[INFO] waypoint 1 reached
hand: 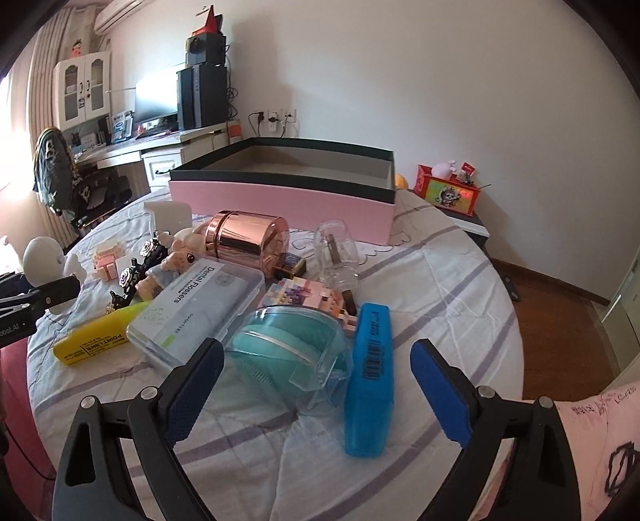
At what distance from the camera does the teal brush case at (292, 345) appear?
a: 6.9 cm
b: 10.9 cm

b: 10.9 cm

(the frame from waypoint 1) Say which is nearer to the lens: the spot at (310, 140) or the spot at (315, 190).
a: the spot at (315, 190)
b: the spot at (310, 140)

a: the spot at (315, 190)

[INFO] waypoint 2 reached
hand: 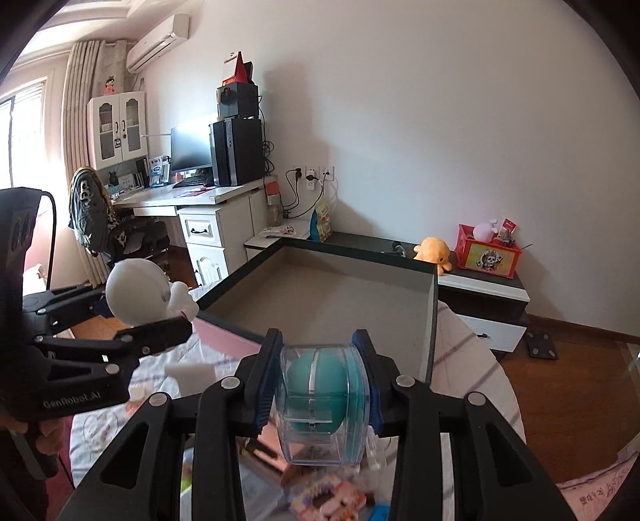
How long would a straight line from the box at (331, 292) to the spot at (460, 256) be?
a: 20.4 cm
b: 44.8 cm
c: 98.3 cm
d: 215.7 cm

c: 98.3 cm

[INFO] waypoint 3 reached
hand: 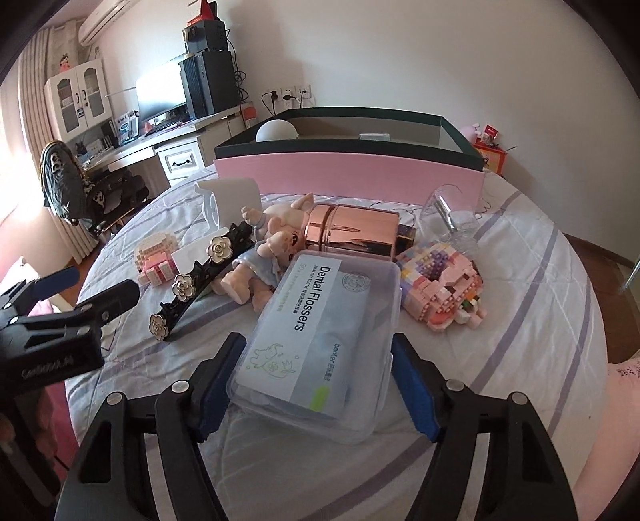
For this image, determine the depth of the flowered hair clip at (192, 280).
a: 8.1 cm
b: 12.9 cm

b: 12.9 cm

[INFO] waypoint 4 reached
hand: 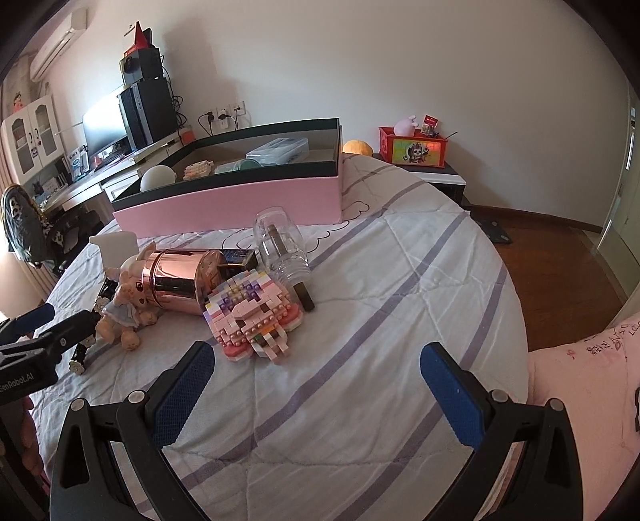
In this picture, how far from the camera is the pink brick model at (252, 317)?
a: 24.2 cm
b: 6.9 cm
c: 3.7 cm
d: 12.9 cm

d: 12.9 cm

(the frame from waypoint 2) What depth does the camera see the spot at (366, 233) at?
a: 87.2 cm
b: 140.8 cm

b: 140.8 cm

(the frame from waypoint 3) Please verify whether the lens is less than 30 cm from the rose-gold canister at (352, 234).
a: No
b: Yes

b: Yes

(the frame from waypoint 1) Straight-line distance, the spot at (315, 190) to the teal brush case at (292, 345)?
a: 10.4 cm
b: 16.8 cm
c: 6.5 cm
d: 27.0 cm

b: 16.8 cm

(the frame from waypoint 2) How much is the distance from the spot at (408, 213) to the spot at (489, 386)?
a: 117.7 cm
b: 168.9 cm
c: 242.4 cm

a: 117.7 cm

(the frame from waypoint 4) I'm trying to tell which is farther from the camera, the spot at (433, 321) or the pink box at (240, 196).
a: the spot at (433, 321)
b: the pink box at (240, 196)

b: the pink box at (240, 196)

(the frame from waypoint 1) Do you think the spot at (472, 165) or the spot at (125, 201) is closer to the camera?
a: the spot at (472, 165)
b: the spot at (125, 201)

a: the spot at (472, 165)

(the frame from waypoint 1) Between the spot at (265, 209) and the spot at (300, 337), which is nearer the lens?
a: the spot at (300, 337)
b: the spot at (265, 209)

a: the spot at (300, 337)

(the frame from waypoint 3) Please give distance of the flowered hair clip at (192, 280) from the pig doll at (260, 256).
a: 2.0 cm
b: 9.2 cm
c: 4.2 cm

c: 4.2 cm

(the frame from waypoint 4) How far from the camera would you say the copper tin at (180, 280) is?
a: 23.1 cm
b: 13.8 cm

b: 13.8 cm

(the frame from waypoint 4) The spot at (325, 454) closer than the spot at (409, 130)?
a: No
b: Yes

b: Yes

